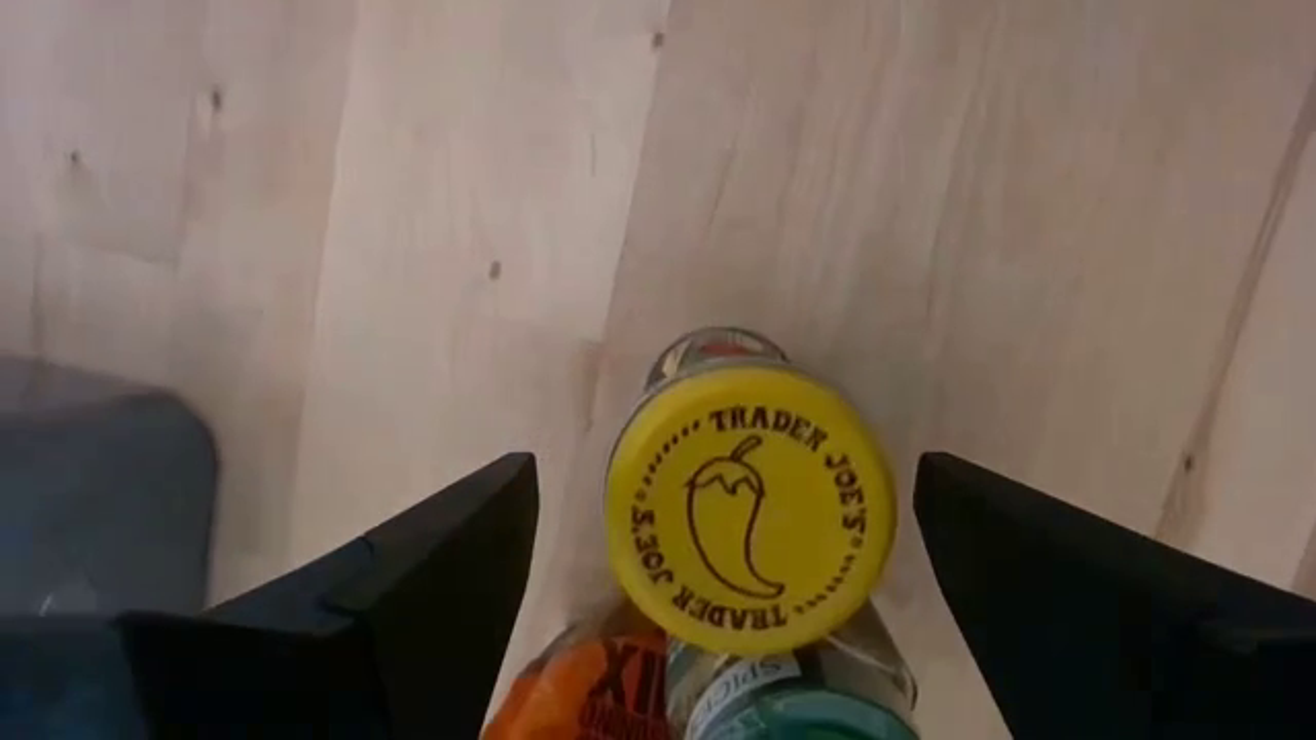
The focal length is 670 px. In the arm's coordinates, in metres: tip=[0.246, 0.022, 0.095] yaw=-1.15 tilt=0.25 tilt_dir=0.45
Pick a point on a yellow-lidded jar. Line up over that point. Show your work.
Yellow-lidded jar: at (751, 506)
Where the gripper would land: (725, 493)
Offset right in the image ≈ 0.004 m
Offset up in the image ≈ -0.002 m
Image right, in the arm's axes = (cos(yaw), sin(yaw)) = (cos(-1.15), sin(-1.15)) = (0.408, -0.913)
Image up, in the arm's axes = (-sin(yaw), cos(yaw)) = (0.913, 0.408)
Move = offset right × image right + offset up × image up = 0.004 × (0.408, -0.913) + (-0.002) × (0.913, 0.408) = (0.000, -0.004) m
New position = tip + move = (0.246, 0.022) + (0.000, -0.004) = (0.246, 0.018) m
Distance to move = √(0.000² + (-0.004)²) = 0.004 m
Lined up before moving (within 0.02 m)? 0.004 < 0.02, so yes
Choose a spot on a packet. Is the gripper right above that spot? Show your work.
Packet: at (587, 701)
Where the gripper would land: (725, 493)
Offset right in the image ≈ -0.030 m
Offset up in the image ≈ -0.065 m
Image right, in the arm's axes = (cos(yaw), sin(yaw)) = (cos(-1.15), sin(-1.15)) = (0.408, -0.913)
Image up, in the arm's axes = (-sin(yaw), cos(yaw)) = (0.913, 0.408)
Move = offset right × image right + offset up × image up = -0.030 × (0.408, -0.913) + (-0.065) × (0.913, 0.408) = (-0.072, 0.001) m
New position = tip + move = (0.246, 0.022) + (-0.072, 0.001) = (0.174, 0.023) m
Distance to move = √((-0.072)² + 0.001²) = 0.072 m
Lined up (within 0.02 m)? 0.072 ≥ 0.02, so no
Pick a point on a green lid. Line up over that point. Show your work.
Green lid: at (802, 712)
Where the gripper would land: (725, 493)
Offset right in the image ≈ 0.013 m
Offset up in the image ≈ -0.037 m
Image right, in the arm's axes = (cos(yaw), sin(yaw)) = (cos(-1.15), sin(-1.15)) = (0.408, -0.913)
Image up, in the arm's axes = (-sin(yaw), cos(yaw)) = (0.913, 0.408)
Move = offset right × image right + offset up × image up = 0.013 × (0.408, -0.913) + (-0.037) × (0.913, 0.408) = (-0.028, -0.027) m
New position = tip + move = (0.246, 0.022) + (-0.028, -0.027) = (0.218, -0.005) m
Distance to move = √((-0.028)² + (-0.027)²) = 0.039 m
Lined up before moving (within 0.02 m)? 0.039 ≥ 0.02, so no
